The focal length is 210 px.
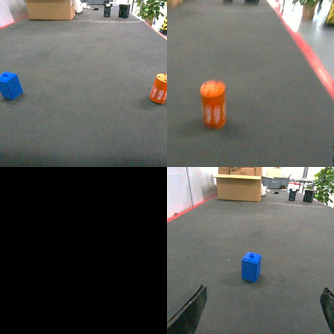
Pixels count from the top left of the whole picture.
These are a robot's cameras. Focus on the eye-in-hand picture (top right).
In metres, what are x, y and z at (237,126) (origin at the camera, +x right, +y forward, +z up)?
(-0.025, 0.399, -0.084)

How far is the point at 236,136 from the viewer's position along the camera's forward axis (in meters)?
0.378

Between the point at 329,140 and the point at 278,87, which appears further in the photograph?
the point at 278,87

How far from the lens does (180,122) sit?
15.67 inches

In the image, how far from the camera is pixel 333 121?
44.1 centimetres

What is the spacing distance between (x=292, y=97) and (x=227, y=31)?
0.577 m

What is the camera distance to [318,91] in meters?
0.539

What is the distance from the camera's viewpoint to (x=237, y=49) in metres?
0.769

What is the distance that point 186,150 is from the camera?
0.340 m

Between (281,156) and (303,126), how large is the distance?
9.3 centimetres

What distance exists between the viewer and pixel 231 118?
420 millimetres

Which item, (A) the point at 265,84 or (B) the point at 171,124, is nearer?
(B) the point at 171,124

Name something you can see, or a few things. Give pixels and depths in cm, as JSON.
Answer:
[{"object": "orange cap", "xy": [212, 103], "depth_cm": 35.7}]

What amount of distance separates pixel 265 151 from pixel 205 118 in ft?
0.406

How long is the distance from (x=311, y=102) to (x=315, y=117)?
53mm

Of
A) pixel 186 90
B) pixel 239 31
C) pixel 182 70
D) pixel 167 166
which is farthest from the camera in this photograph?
pixel 239 31

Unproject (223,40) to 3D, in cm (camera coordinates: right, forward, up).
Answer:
(-11.1, 84.6, 17.5)

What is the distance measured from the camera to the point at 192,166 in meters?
0.316
